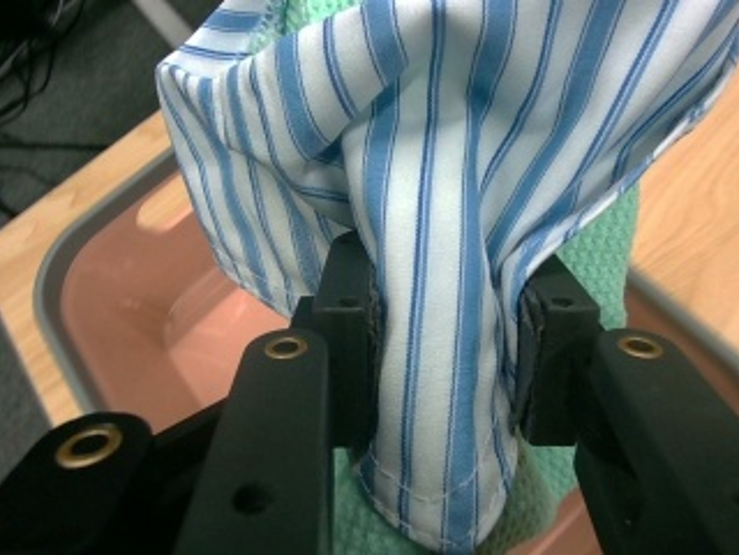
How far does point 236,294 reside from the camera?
0.309 meters

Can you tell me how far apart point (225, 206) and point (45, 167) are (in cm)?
150.3

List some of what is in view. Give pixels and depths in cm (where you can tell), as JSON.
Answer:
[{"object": "blue-and-white striped cloth", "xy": [442, 172], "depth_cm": 8.4}, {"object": "green knitted cloth", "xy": [601, 243]}]

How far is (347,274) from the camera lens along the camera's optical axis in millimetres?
90

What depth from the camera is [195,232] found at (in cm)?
29.0

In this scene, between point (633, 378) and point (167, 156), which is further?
point (167, 156)

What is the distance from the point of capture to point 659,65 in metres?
0.075

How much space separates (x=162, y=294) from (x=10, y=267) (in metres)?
0.142

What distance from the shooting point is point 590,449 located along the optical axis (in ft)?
0.249

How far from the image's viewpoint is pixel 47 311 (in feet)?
0.772

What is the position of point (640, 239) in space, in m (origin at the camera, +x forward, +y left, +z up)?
(0.273, -0.153, 0.022)

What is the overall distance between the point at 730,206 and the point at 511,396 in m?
0.257

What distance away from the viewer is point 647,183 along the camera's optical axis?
0.285m

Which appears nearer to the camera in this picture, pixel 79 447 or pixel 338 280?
pixel 79 447

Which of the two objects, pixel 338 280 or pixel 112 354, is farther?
pixel 112 354

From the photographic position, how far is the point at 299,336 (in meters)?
0.077

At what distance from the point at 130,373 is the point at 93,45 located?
5.201 feet

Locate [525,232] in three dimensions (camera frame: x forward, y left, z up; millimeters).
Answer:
(89, -28, 8)
